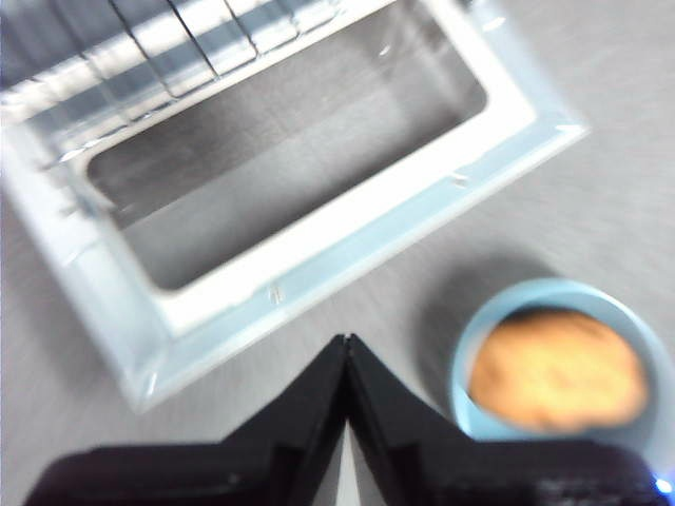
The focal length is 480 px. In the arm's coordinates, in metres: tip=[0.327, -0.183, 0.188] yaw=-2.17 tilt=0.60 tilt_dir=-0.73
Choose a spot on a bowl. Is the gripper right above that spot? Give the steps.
Bowl: at (464, 359)
Spot straight below the gripper: (322, 369)
Gap right in the image ~ 0.080 m
Gap up in the image ~ 0.005 m
Image right, in the arm's axes = (cos(yaw), sin(yaw)) = (cos(-2.17), sin(-2.17)) = (-0.564, -0.826)
Image up, in the arm's axes = (-sin(yaw), cos(yaw)) = (0.826, -0.564)
Move = gap right * image right + gap up * image up = 0.080 * (-0.564, -0.826) + 0.005 * (0.826, -0.564) = (-0.041, -0.069) m
Goal = tip + move = (0.327, -0.183) + (-0.041, -0.069) = (0.286, -0.252) m
Length of the move = sqrt((-0.041)**2 + (-0.069)**2) = 0.080 m
Lined up (within 0.02 m)? 0.080 >= 0.02, so no
